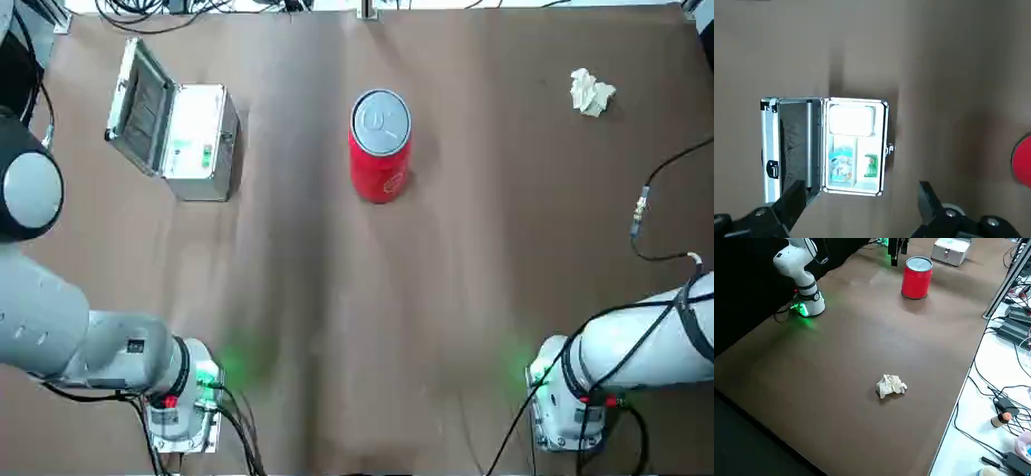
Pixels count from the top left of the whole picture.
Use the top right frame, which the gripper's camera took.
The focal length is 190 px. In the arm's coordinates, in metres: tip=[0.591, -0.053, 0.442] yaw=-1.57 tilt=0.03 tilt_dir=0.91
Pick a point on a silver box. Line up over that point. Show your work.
Silver box: pixel (854, 145)
Spot straight below the gripper: (875, 127)
Offset right in the picture: about -0.056 m
Offset up in the picture: about -0.049 m
Picture right, in the arm's axes = (cos(yaw), sin(yaw)) = (cos(-1.57), sin(-1.57)) = (0.001, -1.000)
Picture up, in the arm's axes = (-sin(yaw), cos(yaw)) = (1.000, 0.001)
Move = offset right * picture right + offset up * picture up = -0.056 * (0.001, -1.000) + (-0.049) * (1.000, 0.001) = (-0.049, 0.056) m
Target = tip + move = (0.591, -0.053) + (-0.049, 0.056) = (0.542, 0.003) m
Length of the move = sqrt((-0.049)^2 + 0.056^2) = 0.074 m
Lined up already (within 0.02 m)? 0.074 >= 0.02, so no
